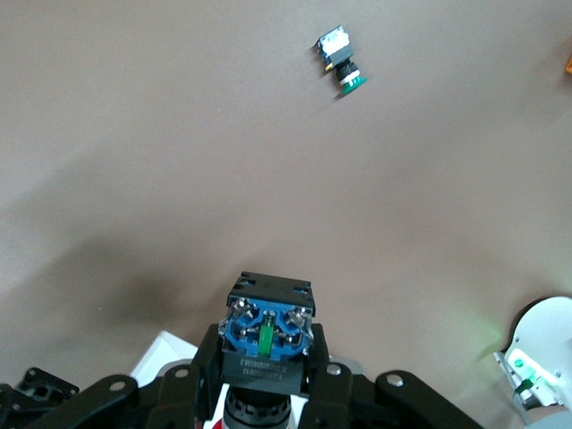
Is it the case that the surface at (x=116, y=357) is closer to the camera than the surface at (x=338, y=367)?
No

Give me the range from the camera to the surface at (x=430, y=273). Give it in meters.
Approximately 0.575 meters

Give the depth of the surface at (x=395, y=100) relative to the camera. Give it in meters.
Approximately 0.496 meters

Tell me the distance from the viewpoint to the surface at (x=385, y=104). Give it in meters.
Approximately 0.495 meters

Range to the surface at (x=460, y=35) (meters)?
Approximately 0.487 meters

